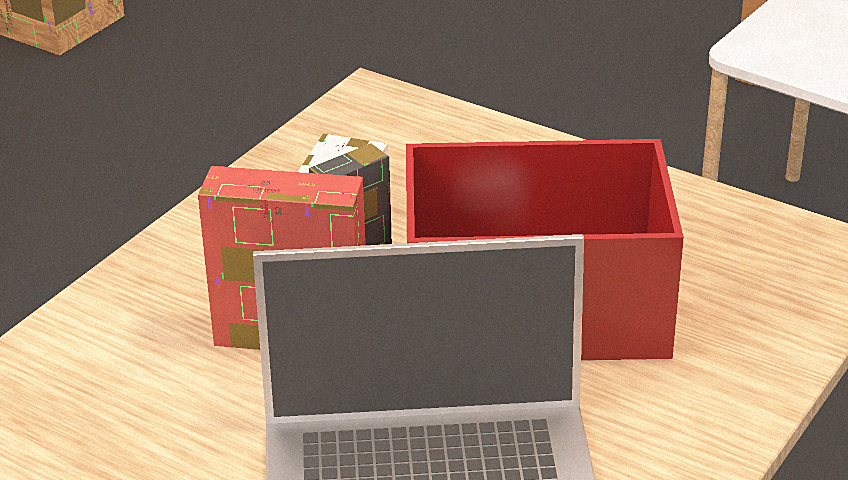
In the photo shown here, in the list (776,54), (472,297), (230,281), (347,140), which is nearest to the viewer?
(472,297)

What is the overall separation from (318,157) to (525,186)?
29.8cm

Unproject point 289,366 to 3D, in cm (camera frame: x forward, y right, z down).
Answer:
(183.2, -14.3, 13.5)

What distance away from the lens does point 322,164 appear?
6.522 ft

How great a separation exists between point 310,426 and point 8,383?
0.36 meters

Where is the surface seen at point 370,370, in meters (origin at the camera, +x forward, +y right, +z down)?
(1.841, -0.057, 0.140)

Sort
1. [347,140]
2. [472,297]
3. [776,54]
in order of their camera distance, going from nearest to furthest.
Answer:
1. [472,297]
2. [347,140]
3. [776,54]

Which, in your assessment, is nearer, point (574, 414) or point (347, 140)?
point (574, 414)

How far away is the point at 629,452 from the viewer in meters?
1.84

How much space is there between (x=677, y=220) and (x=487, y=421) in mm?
304

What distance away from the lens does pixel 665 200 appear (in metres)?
1.94

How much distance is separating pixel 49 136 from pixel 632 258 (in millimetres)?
2030

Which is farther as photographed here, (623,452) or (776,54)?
(776,54)

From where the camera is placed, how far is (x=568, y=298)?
1.82 m

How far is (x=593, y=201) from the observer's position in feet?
6.78

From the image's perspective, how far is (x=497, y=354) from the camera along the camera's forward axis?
1.84 m

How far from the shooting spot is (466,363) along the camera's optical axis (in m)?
1.85

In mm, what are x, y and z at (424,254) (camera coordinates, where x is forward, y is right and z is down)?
(1780, 1, 15)

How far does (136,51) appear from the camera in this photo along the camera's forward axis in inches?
154.05

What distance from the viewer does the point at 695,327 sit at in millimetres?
2010

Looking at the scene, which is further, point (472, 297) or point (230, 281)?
point (230, 281)

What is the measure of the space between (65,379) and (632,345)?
64.3 centimetres

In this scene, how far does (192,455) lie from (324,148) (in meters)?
0.53
